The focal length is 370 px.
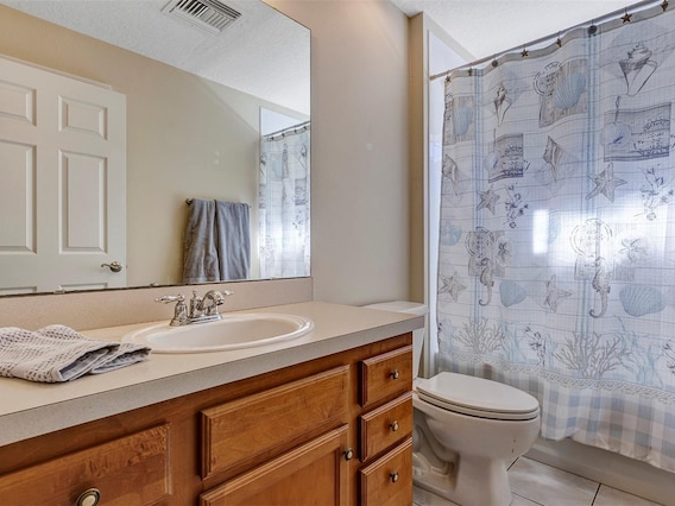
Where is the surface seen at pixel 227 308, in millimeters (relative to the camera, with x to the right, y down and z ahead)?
(-377, 190, 1290)

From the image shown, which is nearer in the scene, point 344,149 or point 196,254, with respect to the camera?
point 196,254

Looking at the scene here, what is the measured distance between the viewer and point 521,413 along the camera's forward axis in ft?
4.57

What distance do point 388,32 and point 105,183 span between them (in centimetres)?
166

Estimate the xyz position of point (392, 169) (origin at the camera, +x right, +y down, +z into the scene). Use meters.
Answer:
(0.31, -0.47, 2.05)

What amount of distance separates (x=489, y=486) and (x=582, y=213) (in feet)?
4.08

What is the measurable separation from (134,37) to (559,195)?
177cm

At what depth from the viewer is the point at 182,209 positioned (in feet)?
3.99

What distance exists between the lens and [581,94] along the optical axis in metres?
1.63

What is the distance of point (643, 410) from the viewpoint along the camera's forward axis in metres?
1.51

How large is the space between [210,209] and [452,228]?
1.29 meters

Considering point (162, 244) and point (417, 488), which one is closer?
point (162, 244)

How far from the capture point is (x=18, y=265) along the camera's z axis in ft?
3.03

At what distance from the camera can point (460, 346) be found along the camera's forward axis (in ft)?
6.54

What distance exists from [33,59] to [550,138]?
6.32 ft

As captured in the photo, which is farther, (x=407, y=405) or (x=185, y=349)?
(x=407, y=405)

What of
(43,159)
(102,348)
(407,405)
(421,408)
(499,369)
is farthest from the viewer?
(499,369)

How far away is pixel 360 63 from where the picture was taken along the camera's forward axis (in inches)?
72.9

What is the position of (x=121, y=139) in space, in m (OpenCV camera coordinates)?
(-0.62, -0.33, 1.08)

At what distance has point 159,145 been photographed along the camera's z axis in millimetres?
1169

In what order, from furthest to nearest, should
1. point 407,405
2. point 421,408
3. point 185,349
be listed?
point 421,408, point 407,405, point 185,349

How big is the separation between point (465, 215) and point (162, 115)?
1489 millimetres

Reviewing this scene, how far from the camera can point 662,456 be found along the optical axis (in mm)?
1455
